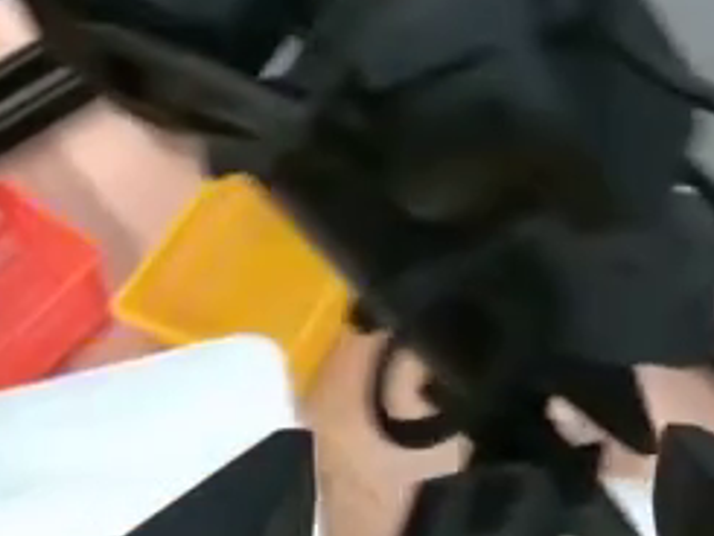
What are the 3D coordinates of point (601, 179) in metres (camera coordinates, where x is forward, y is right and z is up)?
(0.229, 0.059, 0.021)

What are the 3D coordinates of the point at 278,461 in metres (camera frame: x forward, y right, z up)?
(0.095, -0.008, -0.019)

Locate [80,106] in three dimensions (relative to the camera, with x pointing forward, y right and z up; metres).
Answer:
(0.727, -0.207, 0.120)

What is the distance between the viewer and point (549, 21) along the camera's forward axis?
0.22 meters

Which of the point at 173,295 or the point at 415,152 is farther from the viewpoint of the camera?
the point at 173,295

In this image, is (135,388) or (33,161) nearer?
(135,388)

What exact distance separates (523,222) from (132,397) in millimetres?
275

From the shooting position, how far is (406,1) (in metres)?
0.24

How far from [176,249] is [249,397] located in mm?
154

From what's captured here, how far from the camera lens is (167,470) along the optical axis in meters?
0.48

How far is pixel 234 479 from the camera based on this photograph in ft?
0.29

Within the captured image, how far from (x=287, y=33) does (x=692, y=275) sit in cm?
13.9

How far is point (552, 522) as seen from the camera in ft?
0.93

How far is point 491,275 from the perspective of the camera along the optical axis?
0.29 meters

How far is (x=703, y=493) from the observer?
9.2 centimetres

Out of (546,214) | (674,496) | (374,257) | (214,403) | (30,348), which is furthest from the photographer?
(30,348)

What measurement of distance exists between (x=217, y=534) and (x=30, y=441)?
44.8 centimetres

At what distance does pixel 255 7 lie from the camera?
0.25m

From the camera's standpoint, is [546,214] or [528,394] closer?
[546,214]

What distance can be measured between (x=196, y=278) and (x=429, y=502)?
308 millimetres

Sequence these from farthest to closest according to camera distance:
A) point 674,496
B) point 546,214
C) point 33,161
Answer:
point 33,161
point 546,214
point 674,496

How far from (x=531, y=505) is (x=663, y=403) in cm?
24.6

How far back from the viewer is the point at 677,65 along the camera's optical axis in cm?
24.5
